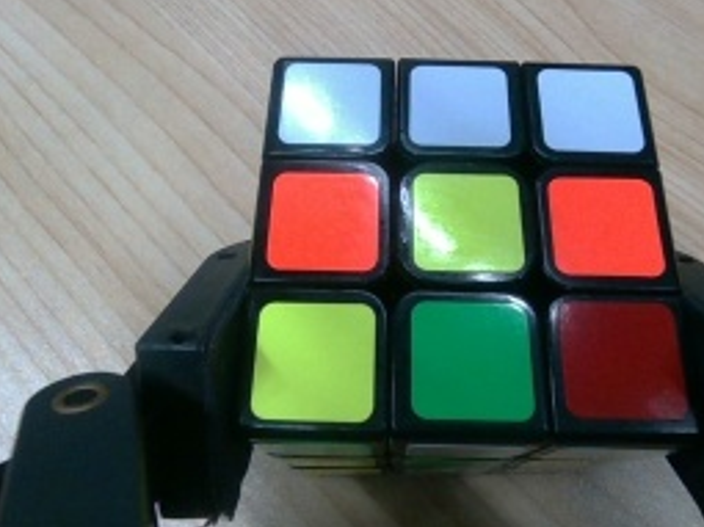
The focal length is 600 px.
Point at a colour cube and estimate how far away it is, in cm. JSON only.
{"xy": [465, 349], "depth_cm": 7.5}
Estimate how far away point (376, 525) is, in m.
0.115
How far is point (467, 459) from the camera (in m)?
0.084
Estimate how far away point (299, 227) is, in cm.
8.2
